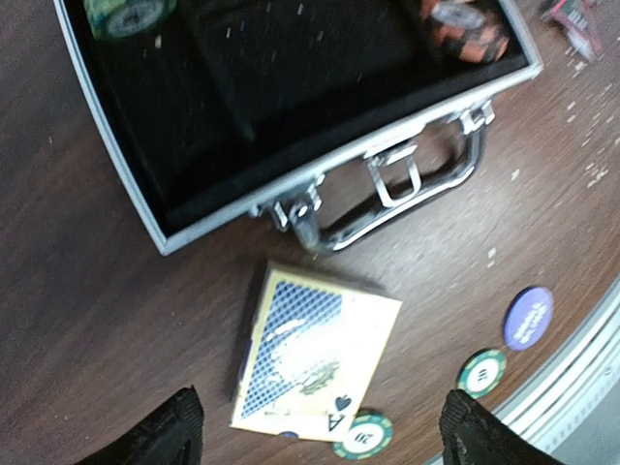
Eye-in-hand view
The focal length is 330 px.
point (x=260, y=15) depth value - 13 centimetres.
point (x=565, y=157) depth value - 18 centimetres.
point (x=410, y=161) depth value - 16 centimetres.
point (x=495, y=153) depth value - 17 centimetres.
point (x=64, y=205) depth value - 13 centimetres.
point (x=328, y=389) depth value - 15 centimetres.
point (x=176, y=76) depth - 13 centimetres.
Euclidean point (x=565, y=157)–point (x=328, y=389) - 22 centimetres.
